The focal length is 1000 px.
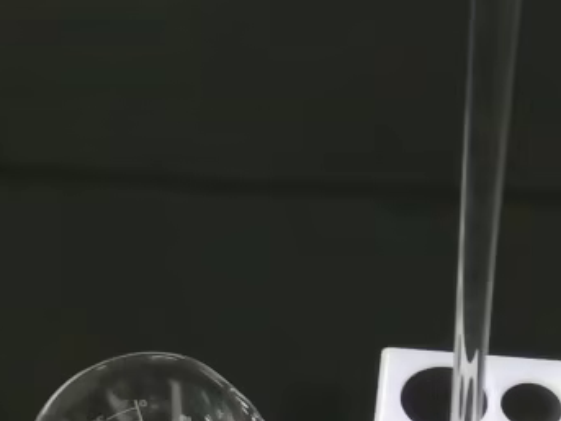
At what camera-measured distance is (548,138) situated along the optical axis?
0.576 metres

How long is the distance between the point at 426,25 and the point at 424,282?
0.767ft

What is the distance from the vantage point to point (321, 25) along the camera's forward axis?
673 mm

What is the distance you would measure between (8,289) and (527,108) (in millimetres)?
312

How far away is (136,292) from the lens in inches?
19.84

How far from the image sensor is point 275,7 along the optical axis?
27.16 inches

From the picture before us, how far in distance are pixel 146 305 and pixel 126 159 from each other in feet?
0.372

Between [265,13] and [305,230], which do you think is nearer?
[305,230]

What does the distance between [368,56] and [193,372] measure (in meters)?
0.346

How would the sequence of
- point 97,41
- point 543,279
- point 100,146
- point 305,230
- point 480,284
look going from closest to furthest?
point 480,284, point 543,279, point 305,230, point 100,146, point 97,41

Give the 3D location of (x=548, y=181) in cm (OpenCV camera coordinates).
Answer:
(14.9, -1.7, 55.0)

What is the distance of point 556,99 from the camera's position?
603 mm

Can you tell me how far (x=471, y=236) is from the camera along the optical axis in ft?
0.809

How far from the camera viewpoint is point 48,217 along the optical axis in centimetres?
54.7

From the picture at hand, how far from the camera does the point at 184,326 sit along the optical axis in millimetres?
485

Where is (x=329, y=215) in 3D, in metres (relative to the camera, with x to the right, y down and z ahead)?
(0.026, 0.003, 0.538)

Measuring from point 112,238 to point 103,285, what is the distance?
1.35 inches

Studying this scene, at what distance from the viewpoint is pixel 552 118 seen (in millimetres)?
590

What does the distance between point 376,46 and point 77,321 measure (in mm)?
277

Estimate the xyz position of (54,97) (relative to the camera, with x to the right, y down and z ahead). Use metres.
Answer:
(-0.134, -0.067, 0.626)

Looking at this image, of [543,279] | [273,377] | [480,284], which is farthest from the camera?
[543,279]

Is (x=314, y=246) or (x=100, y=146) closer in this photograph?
(x=314, y=246)

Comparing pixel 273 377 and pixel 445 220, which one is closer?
pixel 273 377
